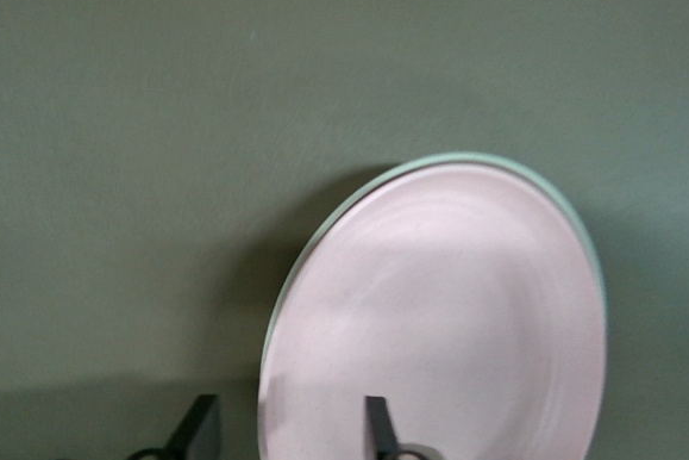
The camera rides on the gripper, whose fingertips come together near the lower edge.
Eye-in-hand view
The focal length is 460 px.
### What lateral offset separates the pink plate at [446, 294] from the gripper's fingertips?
right: 7.2 cm

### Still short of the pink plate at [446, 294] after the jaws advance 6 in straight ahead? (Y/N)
N

